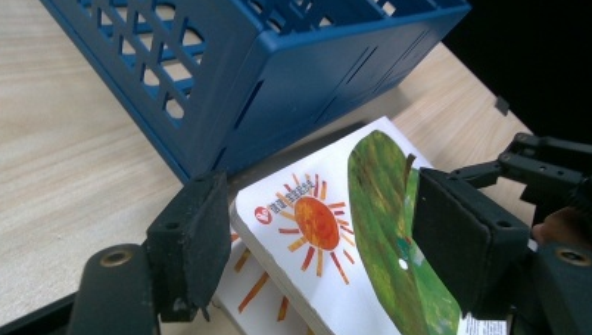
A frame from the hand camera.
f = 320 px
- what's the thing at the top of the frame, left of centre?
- It's a blue plastic basket with cut-out holes in its sides.
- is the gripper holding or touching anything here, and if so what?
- Its jaws are around the top white book with a sun and a green leaf on it, though it's not clear if they've gripped it yet.
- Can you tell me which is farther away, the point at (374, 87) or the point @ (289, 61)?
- The point at (374, 87).
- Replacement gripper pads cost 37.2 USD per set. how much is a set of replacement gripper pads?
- 37.2 USD
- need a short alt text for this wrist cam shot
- Gripper over picture books beside a blue basket
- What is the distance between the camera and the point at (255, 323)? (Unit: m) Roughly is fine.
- ~0.13m.
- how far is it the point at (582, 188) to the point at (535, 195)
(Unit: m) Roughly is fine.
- ~0.04m.
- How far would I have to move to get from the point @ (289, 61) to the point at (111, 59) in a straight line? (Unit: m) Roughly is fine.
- ~0.10m.
